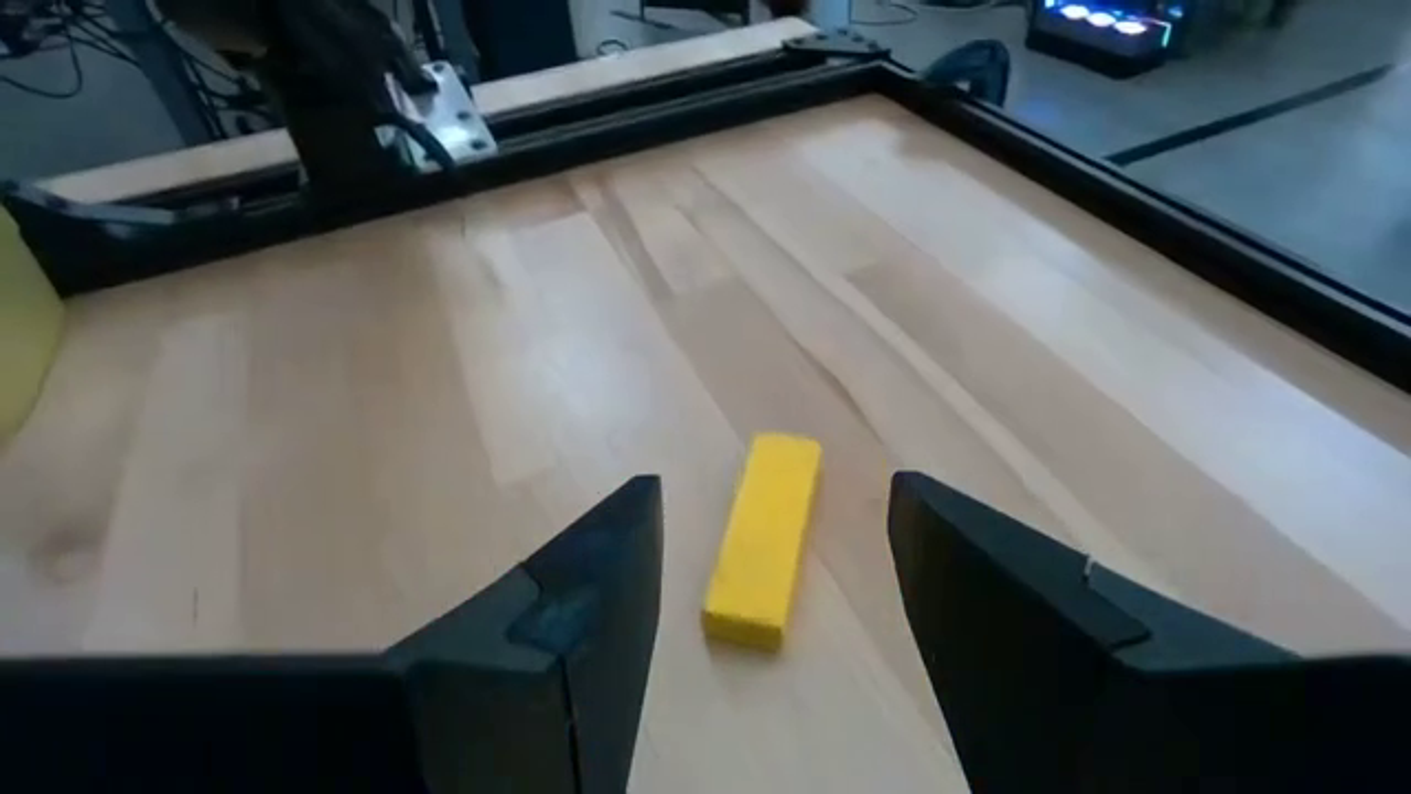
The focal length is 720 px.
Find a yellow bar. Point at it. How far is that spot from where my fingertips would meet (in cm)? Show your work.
Where the fingertips would meet: at (772, 520), depth ~ 10.9 cm
Yellow bar: at (761, 548), depth ~ 23.2 cm
Forward = object depth - fingertip depth = 23.2 - 10.9 = 12.3 cm
Right of the fingertips ~ 0.8 cm
Down from the fingertips ~ 3.0 cm
Straight-line distance = sqrt(forward**2 + right**2 + down**2) = sqrt(12.3**2 + 0.8**2 + 3.0**2) = 12.7 cm
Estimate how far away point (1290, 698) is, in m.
0.041
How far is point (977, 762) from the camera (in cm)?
8.0
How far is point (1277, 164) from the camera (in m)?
2.212
